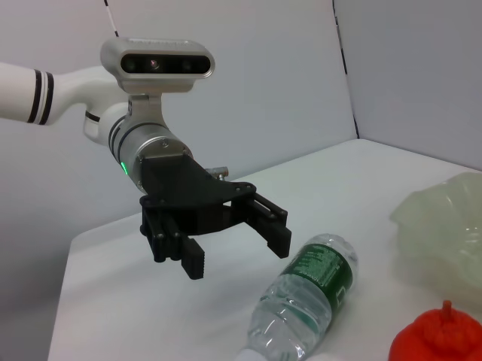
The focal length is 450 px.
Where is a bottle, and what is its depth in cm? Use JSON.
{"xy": [291, 316], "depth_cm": 37.6}
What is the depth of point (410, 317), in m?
0.405
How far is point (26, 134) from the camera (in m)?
0.776
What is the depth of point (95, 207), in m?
0.840
